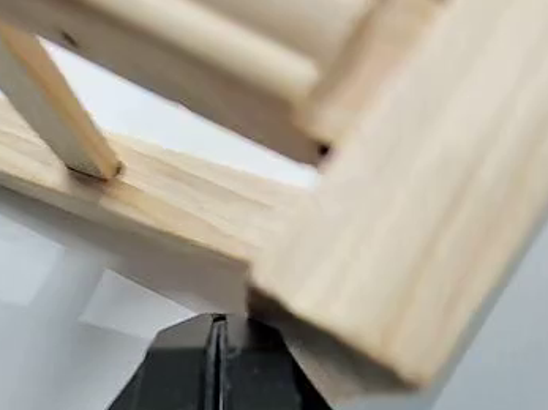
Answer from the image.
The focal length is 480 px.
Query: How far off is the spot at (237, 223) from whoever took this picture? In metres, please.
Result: 0.20 m
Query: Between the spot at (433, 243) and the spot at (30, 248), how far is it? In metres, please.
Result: 0.20 m
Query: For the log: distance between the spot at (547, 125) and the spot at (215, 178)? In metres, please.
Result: 0.14 m
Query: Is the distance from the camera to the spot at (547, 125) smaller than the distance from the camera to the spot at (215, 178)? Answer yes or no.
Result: yes
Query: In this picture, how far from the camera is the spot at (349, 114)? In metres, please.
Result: 0.08 m
